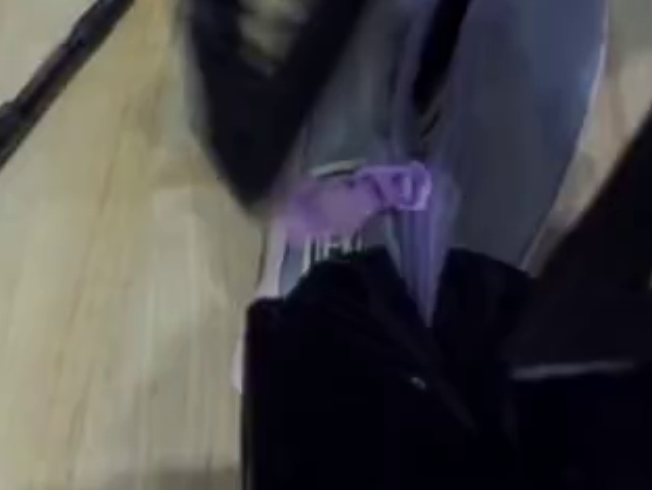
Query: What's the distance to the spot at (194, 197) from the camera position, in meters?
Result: 0.292
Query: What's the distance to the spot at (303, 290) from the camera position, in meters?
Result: 0.167
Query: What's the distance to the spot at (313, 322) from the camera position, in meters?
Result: 0.157
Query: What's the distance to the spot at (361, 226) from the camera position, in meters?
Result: 0.188
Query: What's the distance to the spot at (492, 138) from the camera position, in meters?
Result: 0.201
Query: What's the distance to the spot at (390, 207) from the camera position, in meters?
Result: 0.186
